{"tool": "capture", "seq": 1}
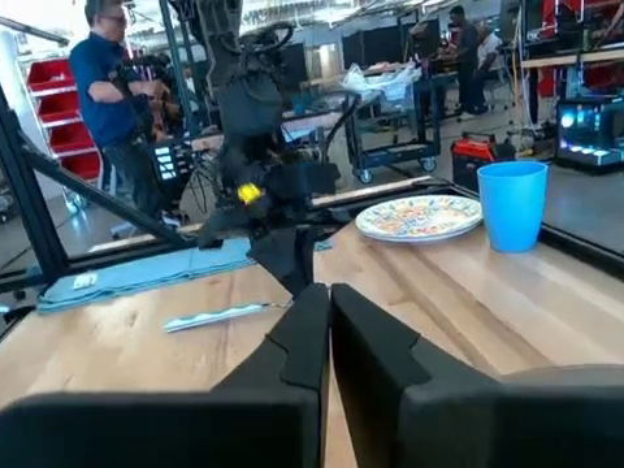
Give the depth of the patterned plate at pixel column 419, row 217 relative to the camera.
~68.8 centimeters.
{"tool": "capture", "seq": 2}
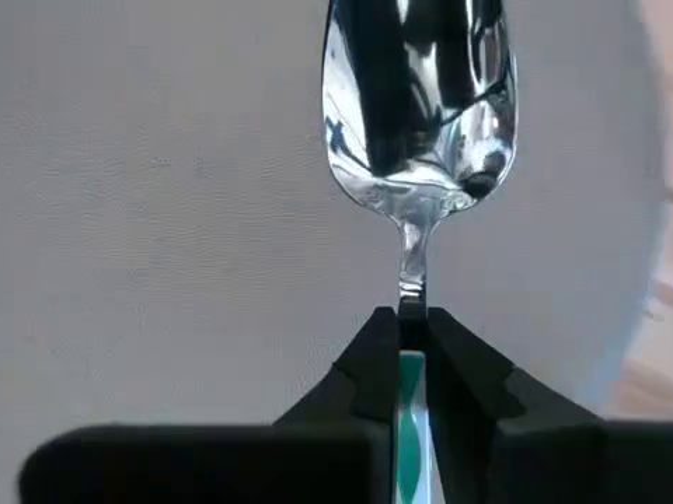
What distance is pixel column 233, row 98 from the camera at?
~18.8 centimeters.
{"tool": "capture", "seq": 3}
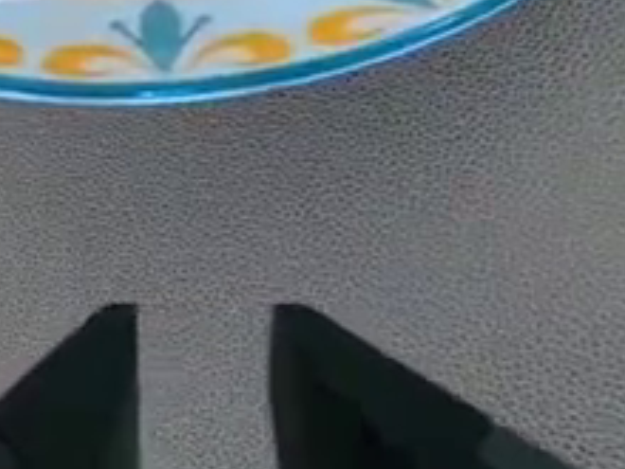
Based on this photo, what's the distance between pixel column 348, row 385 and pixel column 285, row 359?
~1.5 centimeters.
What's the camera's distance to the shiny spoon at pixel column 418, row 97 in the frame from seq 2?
~9.9 centimeters.
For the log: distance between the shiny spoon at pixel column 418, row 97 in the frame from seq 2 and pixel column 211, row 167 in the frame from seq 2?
~11.5 centimeters.
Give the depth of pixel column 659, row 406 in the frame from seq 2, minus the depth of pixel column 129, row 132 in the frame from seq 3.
4.5 centimeters.
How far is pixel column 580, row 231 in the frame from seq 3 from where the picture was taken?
~18.0 centimeters.
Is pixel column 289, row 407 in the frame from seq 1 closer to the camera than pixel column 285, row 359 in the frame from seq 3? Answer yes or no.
Yes.
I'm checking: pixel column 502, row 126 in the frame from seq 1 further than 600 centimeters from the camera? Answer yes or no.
No.
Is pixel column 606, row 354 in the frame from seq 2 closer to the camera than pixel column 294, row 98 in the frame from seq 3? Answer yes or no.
No.
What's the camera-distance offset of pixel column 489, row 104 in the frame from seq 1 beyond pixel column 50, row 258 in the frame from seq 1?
~341.5 centimeters.
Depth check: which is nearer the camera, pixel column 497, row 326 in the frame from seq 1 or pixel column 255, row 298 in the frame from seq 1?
Pixel column 497, row 326 in the frame from seq 1.
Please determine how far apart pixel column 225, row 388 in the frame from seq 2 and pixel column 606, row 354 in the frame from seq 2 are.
~19.8 centimeters.
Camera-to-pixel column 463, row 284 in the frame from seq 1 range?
~49.2 centimeters.
